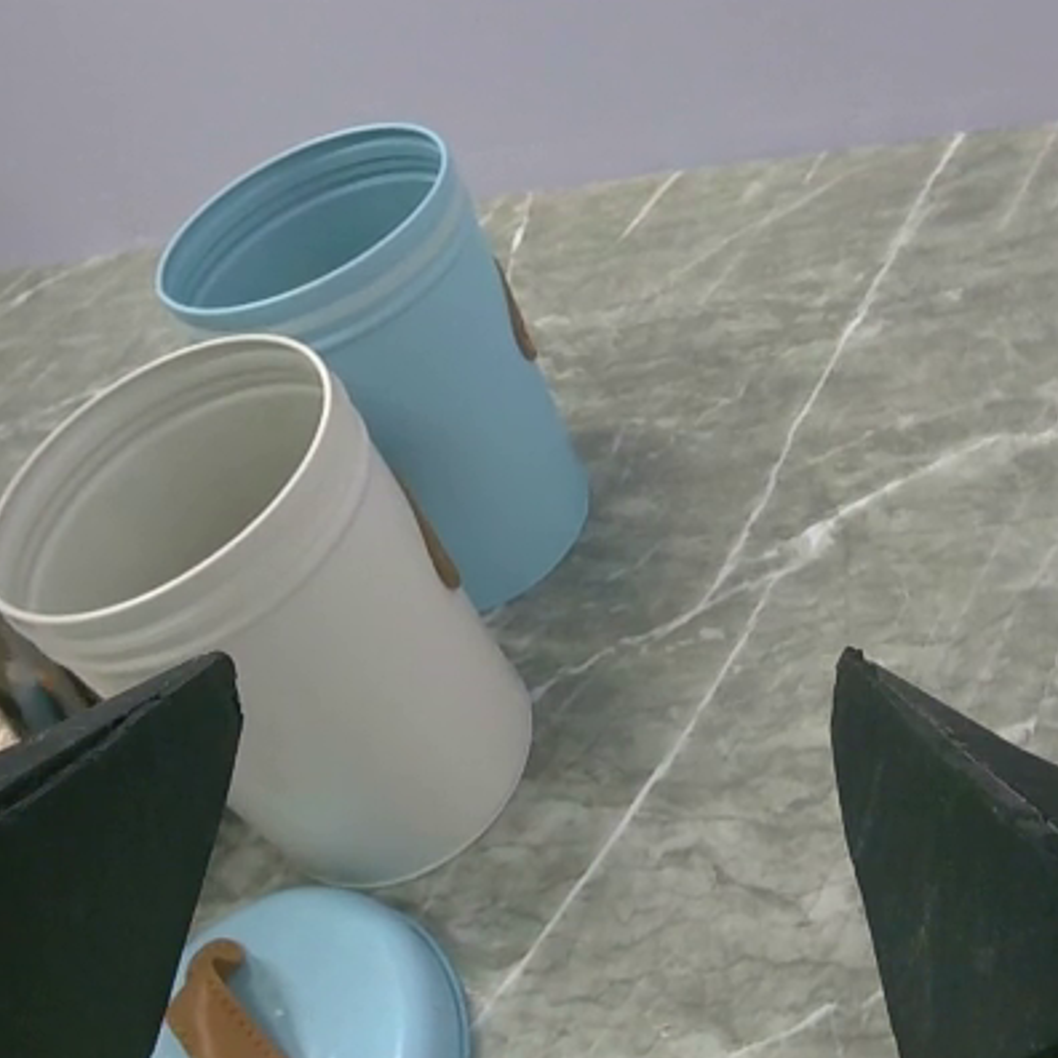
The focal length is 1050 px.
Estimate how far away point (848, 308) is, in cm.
47.0
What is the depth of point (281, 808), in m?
0.32
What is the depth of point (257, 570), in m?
0.25
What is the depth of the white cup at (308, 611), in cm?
33.1
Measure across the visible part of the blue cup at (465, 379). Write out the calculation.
True span ≈ 17.6 cm
Opposite edges: (253, 174), (587, 497)
Span in pixels = sqrt((587 - 253)^2 + (497 - 174)^2) = 465 px
